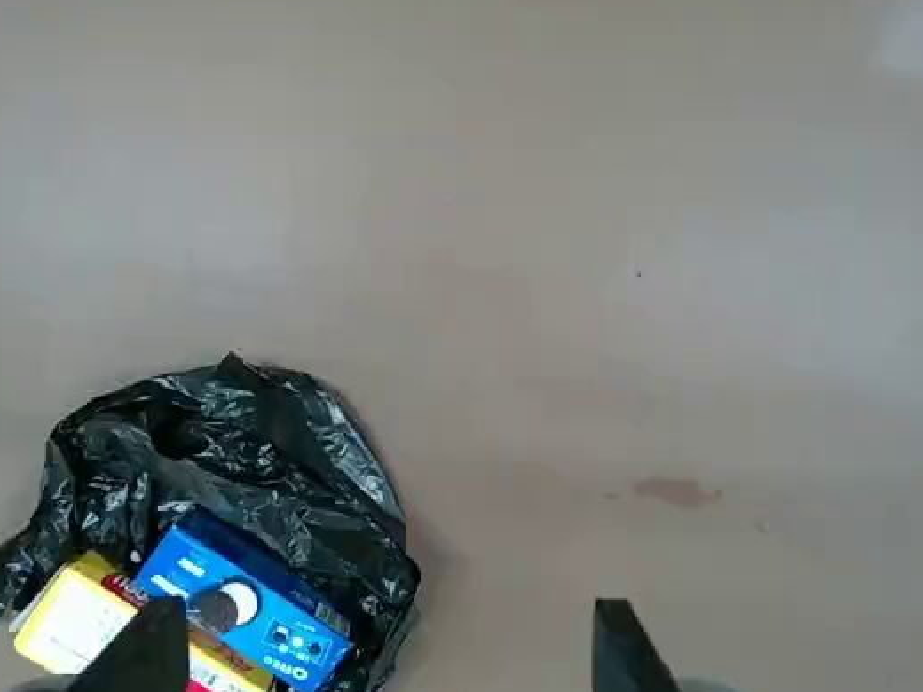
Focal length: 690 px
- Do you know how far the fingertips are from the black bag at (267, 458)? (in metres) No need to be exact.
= 0.37
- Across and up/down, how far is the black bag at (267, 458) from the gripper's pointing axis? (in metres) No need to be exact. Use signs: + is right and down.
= [-0.12, 0.05]
